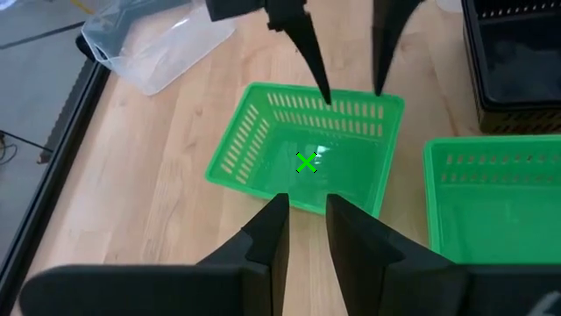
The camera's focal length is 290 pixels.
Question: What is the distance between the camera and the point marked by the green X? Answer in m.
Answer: 0.30 meters

